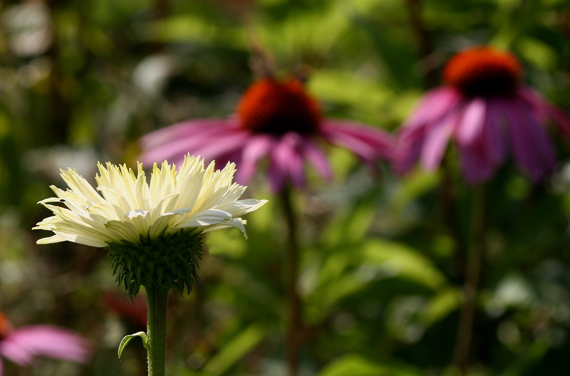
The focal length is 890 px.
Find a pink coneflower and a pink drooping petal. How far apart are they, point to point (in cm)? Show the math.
Pink coneflower: at (269, 136), depth ≈ 32.9 cm
Pink drooping petal: at (187, 138), depth ≈ 32.7 cm
Difference in the image plane ≈ 3.0 cm
Depth difference = 32.9 − 32.7 = 0.2 cm
Total distance = √(difference in the image plane² + depth difference²) = √(3.0² + 0.2²) = 3.0 cm
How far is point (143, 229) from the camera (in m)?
0.175
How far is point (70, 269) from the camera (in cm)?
43.9
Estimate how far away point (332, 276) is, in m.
0.377
